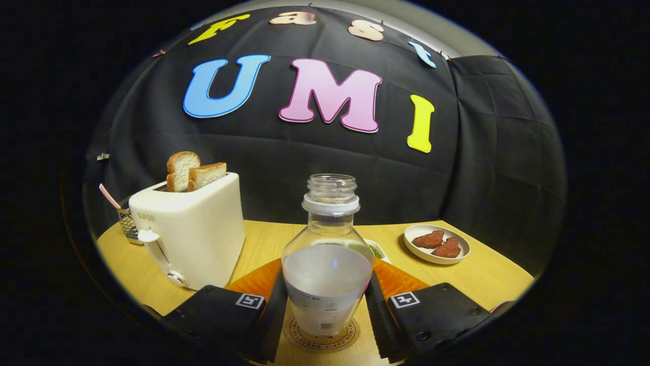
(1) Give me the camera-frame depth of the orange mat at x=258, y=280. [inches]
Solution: 3.6 inches.
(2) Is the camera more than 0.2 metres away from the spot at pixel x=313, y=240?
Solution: No.
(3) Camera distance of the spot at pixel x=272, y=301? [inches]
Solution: 2.7 inches.
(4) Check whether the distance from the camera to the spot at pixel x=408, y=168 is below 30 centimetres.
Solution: No.
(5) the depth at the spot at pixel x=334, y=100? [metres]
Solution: 0.480 metres.
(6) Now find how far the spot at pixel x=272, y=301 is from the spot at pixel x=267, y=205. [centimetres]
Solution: 46.2 centimetres.
